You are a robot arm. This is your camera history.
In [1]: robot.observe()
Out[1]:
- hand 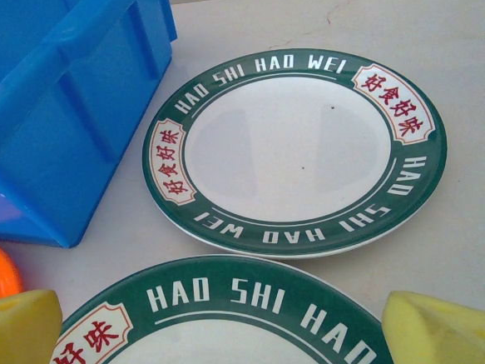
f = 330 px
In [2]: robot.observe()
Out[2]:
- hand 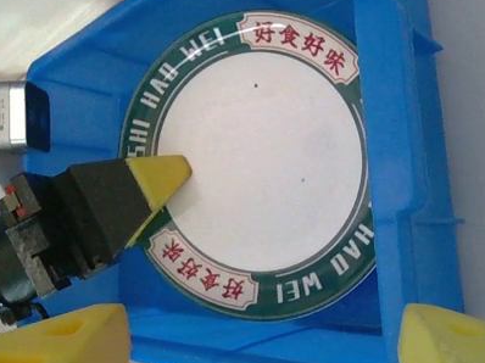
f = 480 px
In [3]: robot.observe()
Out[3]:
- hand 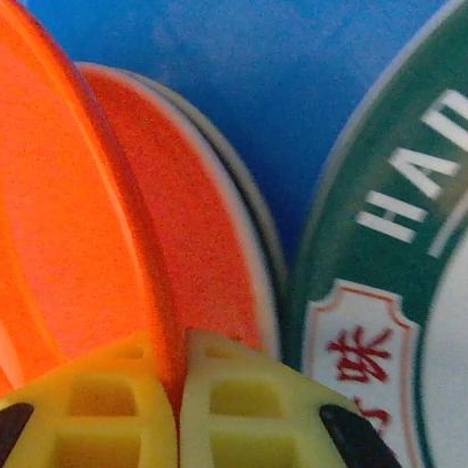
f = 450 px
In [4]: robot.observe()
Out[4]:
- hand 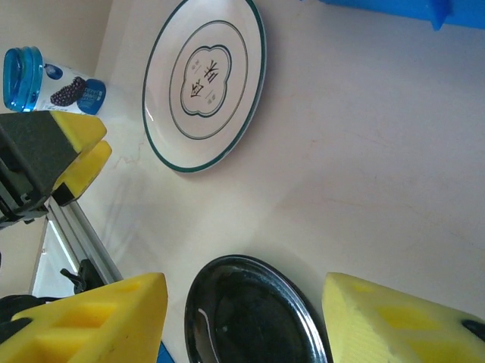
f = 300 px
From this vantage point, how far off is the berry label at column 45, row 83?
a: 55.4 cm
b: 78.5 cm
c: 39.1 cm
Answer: c
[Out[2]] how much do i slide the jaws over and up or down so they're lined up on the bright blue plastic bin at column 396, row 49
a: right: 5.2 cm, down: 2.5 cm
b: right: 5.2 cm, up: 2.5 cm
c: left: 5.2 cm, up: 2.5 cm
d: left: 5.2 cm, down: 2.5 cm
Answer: b
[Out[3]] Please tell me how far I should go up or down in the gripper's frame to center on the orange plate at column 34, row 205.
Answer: up: 0.3 cm
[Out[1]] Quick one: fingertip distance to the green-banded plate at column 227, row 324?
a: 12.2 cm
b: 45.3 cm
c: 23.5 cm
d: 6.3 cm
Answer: d
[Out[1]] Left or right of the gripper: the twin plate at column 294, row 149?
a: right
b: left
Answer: a
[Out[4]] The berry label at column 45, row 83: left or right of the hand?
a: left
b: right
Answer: a
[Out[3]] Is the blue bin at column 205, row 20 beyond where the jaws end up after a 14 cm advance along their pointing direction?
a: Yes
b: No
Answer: b
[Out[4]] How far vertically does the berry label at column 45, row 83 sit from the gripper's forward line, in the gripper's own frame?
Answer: up: 1.3 cm
